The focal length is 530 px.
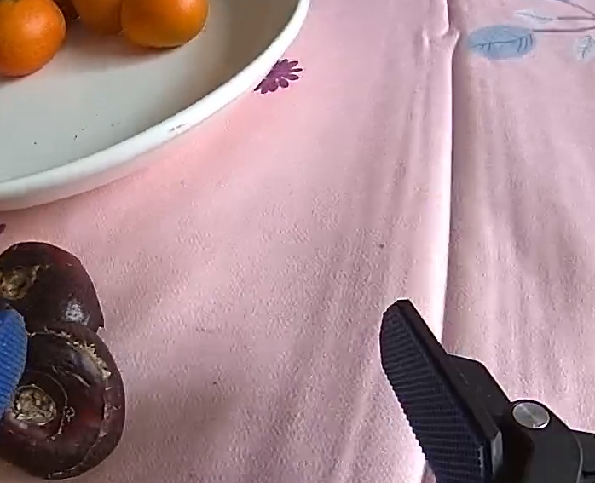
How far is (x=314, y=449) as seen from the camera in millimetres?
133

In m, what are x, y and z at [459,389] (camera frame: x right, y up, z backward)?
(0.029, -0.026, -0.087)

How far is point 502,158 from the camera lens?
0.612ft

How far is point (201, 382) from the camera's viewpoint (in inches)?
5.77

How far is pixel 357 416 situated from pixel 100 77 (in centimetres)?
18.6

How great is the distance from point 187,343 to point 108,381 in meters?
0.033

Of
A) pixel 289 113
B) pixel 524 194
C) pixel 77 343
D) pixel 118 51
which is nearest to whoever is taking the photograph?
pixel 77 343

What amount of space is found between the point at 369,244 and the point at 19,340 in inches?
4.33

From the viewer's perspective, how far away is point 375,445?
13.2 cm

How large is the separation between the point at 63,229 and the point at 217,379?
0.084m

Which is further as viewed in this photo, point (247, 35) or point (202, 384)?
point (247, 35)

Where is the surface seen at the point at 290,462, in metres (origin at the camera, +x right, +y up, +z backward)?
(0.000, -0.059, -0.131)

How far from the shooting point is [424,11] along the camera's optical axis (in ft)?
0.821

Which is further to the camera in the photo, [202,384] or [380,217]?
[380,217]

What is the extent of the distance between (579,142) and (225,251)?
0.470 ft

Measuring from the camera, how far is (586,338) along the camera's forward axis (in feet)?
0.467

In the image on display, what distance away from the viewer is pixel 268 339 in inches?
6.09

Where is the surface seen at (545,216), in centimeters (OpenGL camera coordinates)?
(8.7, 0.6, -17.0)

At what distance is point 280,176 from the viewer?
190 mm

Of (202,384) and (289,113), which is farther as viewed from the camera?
(289,113)

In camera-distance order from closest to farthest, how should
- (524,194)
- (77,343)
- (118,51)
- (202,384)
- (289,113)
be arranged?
1. (77,343)
2. (202,384)
3. (524,194)
4. (289,113)
5. (118,51)

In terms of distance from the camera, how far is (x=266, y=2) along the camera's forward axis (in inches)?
9.15

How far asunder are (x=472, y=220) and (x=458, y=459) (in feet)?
0.352
